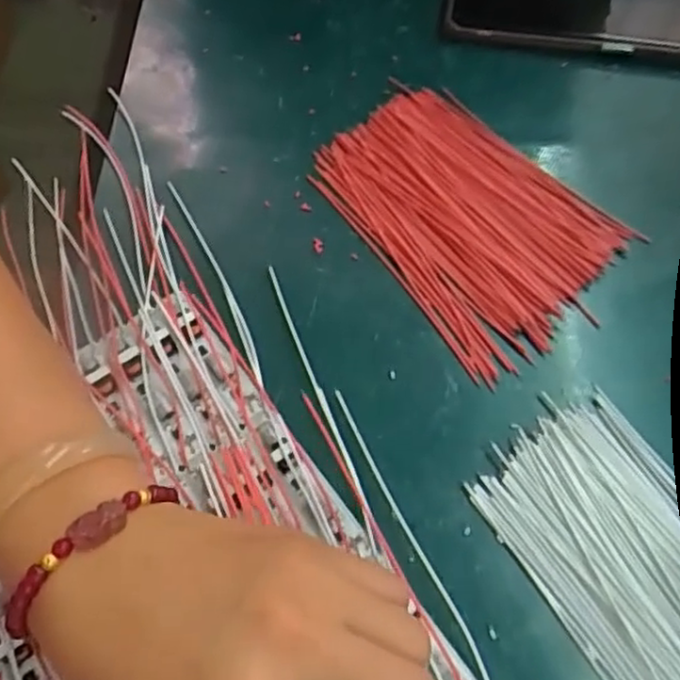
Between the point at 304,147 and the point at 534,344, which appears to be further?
the point at 304,147

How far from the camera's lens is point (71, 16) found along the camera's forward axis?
58.79 inches

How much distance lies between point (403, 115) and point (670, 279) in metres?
0.160

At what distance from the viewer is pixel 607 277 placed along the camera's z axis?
330mm

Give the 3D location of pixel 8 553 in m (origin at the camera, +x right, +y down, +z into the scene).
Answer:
(-0.107, 0.069, 0.222)

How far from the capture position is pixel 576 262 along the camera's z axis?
12.93 inches

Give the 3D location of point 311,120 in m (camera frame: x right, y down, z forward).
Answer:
(-0.016, -0.121, 0.380)

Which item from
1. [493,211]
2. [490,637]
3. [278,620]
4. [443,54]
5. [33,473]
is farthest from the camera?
[443,54]

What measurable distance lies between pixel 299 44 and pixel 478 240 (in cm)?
17.0

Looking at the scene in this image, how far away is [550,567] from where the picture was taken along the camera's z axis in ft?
0.873

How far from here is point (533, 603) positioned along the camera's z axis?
0.263 meters

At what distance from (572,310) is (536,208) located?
2.23 inches

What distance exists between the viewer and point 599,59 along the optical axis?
1.289 ft

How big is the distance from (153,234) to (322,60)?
6.08 inches

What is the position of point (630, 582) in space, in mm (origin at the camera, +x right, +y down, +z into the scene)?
(110, 92, 260)

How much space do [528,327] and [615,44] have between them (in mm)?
191

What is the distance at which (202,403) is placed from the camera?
0.973 feet

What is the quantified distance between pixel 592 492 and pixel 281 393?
0.136 m

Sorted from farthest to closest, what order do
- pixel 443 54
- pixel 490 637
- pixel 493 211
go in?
pixel 443 54 → pixel 493 211 → pixel 490 637

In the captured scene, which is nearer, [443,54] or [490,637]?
[490,637]

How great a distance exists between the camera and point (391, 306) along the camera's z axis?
1.070 ft

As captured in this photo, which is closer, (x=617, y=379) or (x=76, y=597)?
(x=76, y=597)

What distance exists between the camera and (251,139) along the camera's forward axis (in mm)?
379
